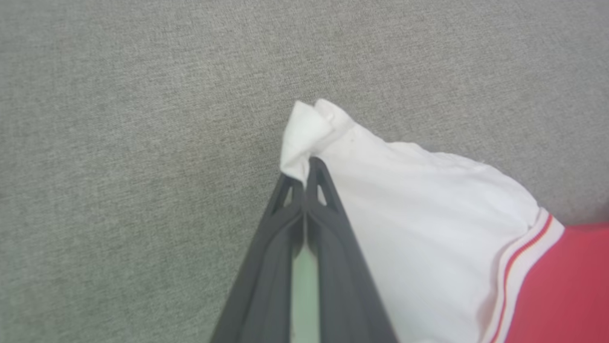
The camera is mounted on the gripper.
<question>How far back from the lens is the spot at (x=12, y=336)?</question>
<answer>12.8 cm.</answer>
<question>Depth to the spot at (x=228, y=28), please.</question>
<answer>17.7 cm.</answer>
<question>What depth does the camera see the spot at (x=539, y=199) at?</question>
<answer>17.5 cm.</answer>
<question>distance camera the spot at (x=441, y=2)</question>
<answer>20.2 cm.</answer>
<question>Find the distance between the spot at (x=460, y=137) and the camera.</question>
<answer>17.6 cm.</answer>
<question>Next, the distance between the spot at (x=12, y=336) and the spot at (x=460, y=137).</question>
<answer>24.2 cm.</answer>
